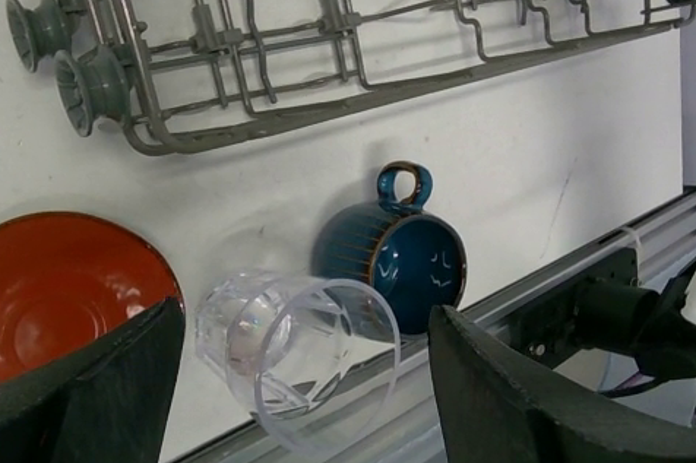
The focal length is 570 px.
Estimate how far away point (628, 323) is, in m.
0.476
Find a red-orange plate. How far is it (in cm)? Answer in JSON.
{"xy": [44, 282], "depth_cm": 26.1}
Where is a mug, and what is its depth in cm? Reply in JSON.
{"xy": [382, 243], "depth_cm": 31.4}
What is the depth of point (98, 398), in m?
0.097
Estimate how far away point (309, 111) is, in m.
0.335
